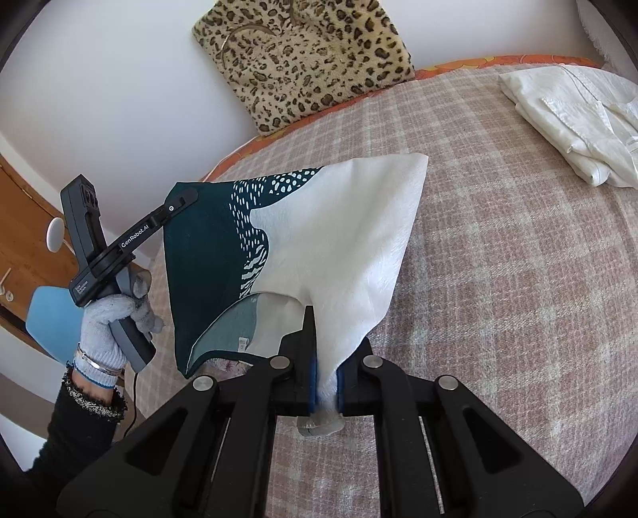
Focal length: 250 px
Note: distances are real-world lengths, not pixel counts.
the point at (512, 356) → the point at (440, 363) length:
5 cm
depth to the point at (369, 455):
12 cm
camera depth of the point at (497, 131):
19 cm
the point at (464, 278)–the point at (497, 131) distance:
18 cm
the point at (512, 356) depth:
11 cm
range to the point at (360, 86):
37 cm
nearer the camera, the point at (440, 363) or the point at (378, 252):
the point at (378, 252)
